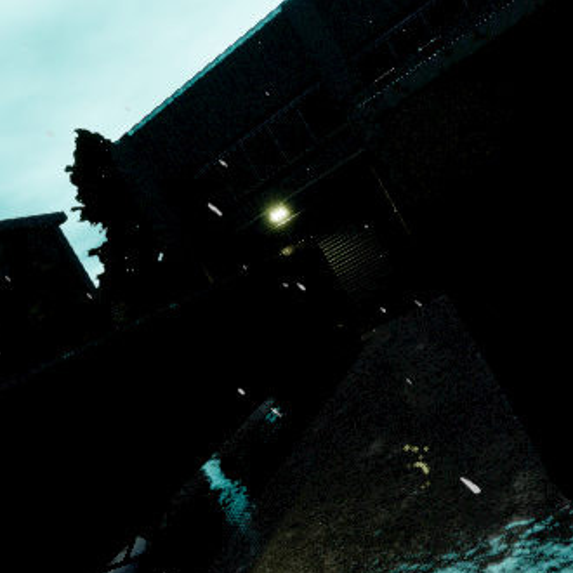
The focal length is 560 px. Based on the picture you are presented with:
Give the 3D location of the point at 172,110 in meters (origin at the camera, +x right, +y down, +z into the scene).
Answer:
(-3.90, -6.06, 19.33)

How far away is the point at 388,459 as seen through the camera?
7852 millimetres

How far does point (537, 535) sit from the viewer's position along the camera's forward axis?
15.3 ft

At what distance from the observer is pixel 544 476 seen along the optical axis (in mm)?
5389

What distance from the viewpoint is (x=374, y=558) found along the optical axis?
18.7ft

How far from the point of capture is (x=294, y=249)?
15.4m

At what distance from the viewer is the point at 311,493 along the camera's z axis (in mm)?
8198

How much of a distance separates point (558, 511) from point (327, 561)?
8.56ft

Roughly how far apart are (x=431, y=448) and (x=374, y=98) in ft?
18.6

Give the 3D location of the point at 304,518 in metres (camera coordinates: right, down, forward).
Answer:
(0.25, 3.16, 7.55)

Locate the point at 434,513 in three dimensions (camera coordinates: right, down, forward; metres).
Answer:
(1.59, 2.43, 5.87)

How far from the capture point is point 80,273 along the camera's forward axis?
43246mm

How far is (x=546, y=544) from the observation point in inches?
177

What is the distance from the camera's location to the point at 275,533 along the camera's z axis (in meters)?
7.60
